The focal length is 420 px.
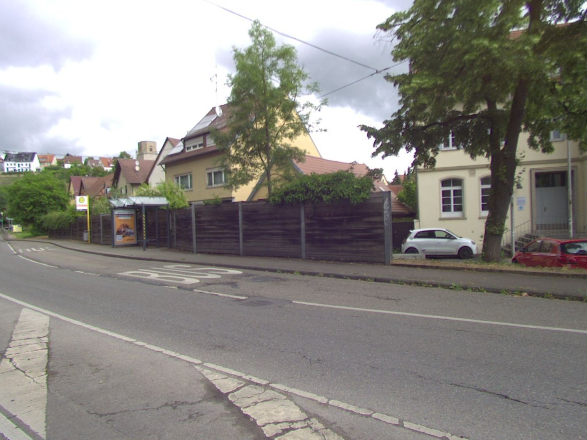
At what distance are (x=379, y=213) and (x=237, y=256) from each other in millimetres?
6188

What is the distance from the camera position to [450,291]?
28.6 ft

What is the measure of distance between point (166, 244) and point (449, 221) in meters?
15.6

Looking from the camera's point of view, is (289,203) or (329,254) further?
(289,203)

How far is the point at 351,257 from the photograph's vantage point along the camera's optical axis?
42.1ft

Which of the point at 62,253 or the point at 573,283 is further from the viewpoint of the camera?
the point at 62,253

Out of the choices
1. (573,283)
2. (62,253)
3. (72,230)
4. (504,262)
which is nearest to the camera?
(573,283)

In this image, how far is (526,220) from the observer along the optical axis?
22907mm

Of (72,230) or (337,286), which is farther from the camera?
(72,230)

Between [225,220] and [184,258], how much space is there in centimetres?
217

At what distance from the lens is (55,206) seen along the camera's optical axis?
4460cm

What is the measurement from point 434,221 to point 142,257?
15908mm

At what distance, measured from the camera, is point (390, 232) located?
12072 millimetres

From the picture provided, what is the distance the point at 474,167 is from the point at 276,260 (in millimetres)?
14529

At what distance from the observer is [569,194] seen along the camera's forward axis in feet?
75.8

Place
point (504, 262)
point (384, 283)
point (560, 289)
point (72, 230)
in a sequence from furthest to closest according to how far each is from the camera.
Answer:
point (72, 230) → point (504, 262) → point (384, 283) → point (560, 289)

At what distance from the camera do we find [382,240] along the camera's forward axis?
12.2 m

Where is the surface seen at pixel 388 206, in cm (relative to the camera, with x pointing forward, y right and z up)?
(1208, 266, 38)

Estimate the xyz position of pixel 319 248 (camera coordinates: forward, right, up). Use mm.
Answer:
(13581, 799, -883)

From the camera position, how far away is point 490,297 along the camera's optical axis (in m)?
8.06

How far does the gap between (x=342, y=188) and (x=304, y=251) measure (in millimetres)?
2603

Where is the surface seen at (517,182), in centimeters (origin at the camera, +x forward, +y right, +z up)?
(1252, 634, 105)

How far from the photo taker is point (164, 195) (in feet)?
74.2
